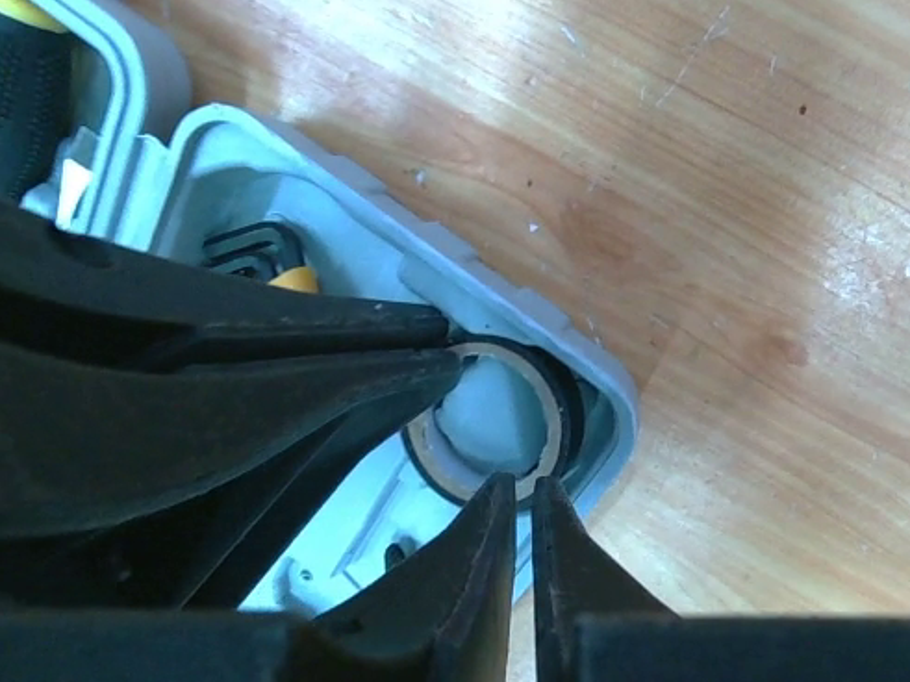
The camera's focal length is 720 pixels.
(1) Which should be considered closer to the gripper's fingertips, the large screwdriver at pixel [17, 50] or the black tape roll at pixel [442, 467]?
Solution: The black tape roll.
(2) The black tape roll at pixel [442, 467]: which way does the tool case at pixel [182, 176] have to move to get there, right or left?
Solution: Right.
(3) If you start at the tool case at pixel [182, 176] and move toward the large screwdriver at pixel [17, 50] in the picture, do you go down or up?
Solution: Up.
